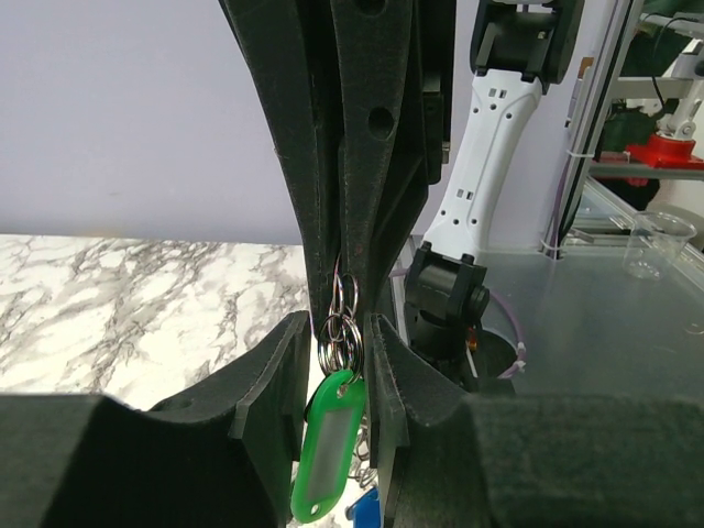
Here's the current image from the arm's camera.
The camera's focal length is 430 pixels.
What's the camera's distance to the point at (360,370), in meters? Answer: 0.139 m.
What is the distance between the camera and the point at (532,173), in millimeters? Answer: The camera is 726 mm from the point at (532,173).
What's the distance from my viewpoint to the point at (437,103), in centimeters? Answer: I'd say 15.1 cm.
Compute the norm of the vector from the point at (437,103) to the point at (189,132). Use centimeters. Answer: That's roughly 64.6 cm.
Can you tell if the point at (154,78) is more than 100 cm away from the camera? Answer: no
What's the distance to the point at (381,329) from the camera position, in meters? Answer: That's 0.124 m.
